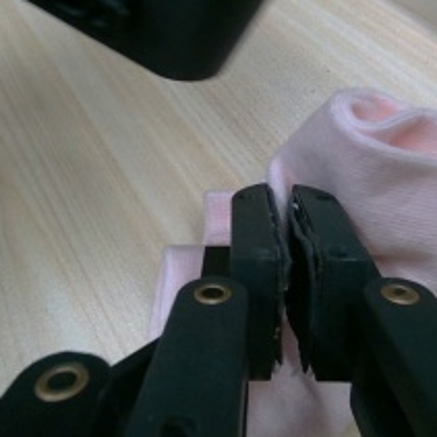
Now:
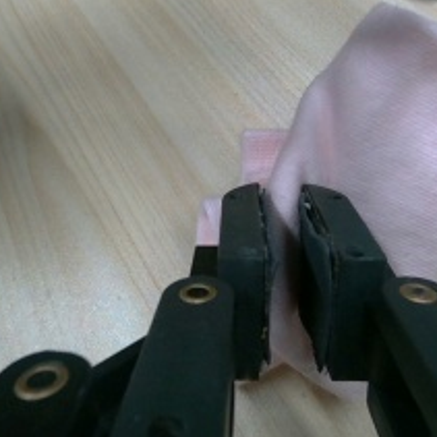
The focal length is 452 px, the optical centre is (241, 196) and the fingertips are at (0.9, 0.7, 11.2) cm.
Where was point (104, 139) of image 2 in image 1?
[74, 197]
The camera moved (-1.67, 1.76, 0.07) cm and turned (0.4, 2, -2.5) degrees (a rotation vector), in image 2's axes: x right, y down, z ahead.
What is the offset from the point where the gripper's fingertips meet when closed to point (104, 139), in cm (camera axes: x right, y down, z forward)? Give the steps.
In image 1: (74, 197)
Lens distortion: small
Without the rotation = (74, 197) rotated by (-0.4, -2, 2.5) degrees = (56, 192)
Parallax in y = 192 - 139 = 53 px
Pixels from centre = 192 - 196 = -4 px
Depth = (focal length * move down - pixels from centre * move ahead) / parallax = (452 * 1.76 - (-4) * 0.07) / 53 = (795.52 - (-0.28)) / 53 = 795.8 / 53 = 15.0 cm
Right of the camera = (x - centre x) * depth / focal length = (104 - 241) * 15.0 / 452 = -4.5 cm
Down from the camera = (y - centre y) * depth / focal length = (139 - 196) * 15.0 / 452 = -1.9 cm
From the fingertips = (right, down, depth) - fingertips = (-4.5, -1.9, 15.0) - (0.9, 0.7, 11.2) = (-5.4, -2.6, 3.8) cm
Between the fingers? no
